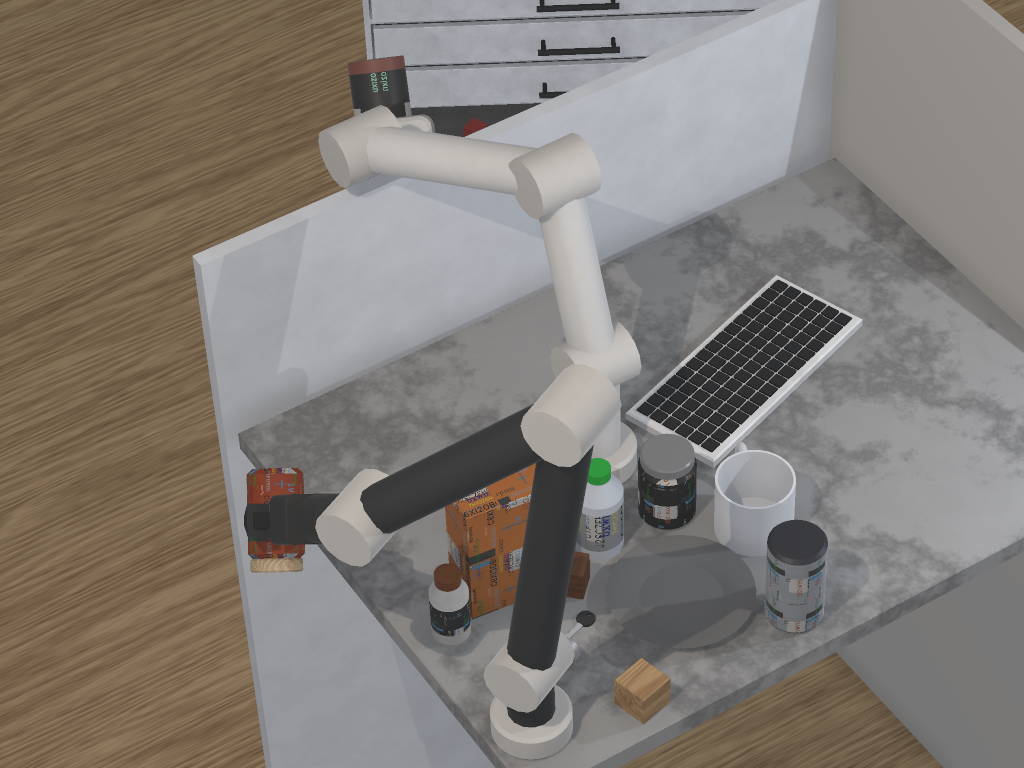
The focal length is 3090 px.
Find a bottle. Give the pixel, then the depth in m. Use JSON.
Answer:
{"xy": [449, 605], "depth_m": 3.381}

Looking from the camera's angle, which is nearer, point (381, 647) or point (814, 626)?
point (814, 626)

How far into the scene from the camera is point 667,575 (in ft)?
11.433

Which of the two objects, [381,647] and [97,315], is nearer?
[381,647]

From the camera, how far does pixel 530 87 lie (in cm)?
532.1

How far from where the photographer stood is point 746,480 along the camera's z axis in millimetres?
3544

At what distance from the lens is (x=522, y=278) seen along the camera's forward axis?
3.814 meters

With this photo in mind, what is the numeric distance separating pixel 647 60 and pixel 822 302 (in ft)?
1.197

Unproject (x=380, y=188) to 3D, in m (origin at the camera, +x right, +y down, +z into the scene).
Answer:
(-0.152, -0.226, 3.575)

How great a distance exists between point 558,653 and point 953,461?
61.3 cm

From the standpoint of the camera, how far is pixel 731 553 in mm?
3492

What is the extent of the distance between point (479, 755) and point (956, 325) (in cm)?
105.8

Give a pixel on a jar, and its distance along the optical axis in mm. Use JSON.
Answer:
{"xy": [667, 481], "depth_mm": 3479}

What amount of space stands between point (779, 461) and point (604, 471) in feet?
0.696

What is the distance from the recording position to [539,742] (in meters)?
3.289

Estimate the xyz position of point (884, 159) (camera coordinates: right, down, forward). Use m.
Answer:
(0.467, -0.281, 3.873)

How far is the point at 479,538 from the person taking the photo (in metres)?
3.365

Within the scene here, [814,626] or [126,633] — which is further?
[126,633]

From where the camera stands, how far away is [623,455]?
357.5cm
